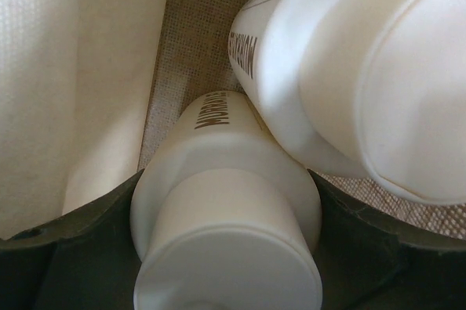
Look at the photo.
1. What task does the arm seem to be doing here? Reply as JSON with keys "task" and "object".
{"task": "picking up or placing", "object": "white capped bottle"}
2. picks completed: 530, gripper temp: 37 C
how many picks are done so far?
530 picks
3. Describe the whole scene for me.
Close-up view down onto two white or cream bottles with wide white caps, one between dark gripper fingers at the bottom and the other at upper right. Each has some dark printed text on its side. Behind them is a brownish woven-looking surface, with a pale cream fabric-like surface along the left.
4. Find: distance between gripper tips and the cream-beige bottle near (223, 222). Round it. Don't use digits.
eight centimetres
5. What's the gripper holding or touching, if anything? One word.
bottle
